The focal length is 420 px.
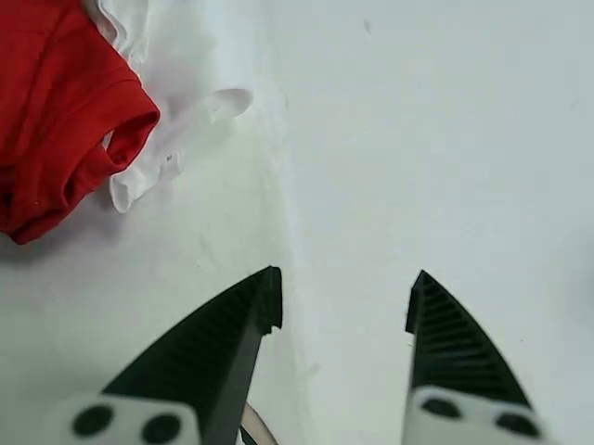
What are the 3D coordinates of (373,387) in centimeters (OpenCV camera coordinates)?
(4.3, 10.6, 26.9)

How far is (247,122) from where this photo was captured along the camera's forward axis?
0.27m

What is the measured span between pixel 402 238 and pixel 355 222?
0.114 feet

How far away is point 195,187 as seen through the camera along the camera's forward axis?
26.4 cm

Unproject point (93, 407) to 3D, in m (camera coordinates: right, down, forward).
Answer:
(-0.038, 0.033, 0.075)

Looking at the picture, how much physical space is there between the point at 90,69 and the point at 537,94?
295 mm

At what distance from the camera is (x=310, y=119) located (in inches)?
11.05

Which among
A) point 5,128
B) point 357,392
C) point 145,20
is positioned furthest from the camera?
point 357,392

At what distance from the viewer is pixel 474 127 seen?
11.79 inches

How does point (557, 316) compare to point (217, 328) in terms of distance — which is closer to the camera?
point (217, 328)

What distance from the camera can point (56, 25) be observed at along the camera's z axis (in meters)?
0.20

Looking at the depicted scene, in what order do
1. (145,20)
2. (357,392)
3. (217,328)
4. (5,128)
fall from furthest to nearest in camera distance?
(357,392)
(145,20)
(5,128)
(217,328)

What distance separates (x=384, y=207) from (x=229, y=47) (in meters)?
0.14

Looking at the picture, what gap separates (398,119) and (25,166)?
0.727 feet

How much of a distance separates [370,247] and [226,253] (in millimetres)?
94

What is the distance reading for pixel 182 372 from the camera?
0.291 feet

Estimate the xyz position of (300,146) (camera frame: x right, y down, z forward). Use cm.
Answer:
(-0.4, -5.1, 27.8)

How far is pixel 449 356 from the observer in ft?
0.30

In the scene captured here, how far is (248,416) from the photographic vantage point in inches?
10.03

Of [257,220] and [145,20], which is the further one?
[257,220]

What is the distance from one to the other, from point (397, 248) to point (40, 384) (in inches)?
9.03

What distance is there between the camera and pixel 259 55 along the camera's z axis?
280mm

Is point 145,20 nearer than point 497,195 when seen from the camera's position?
Yes
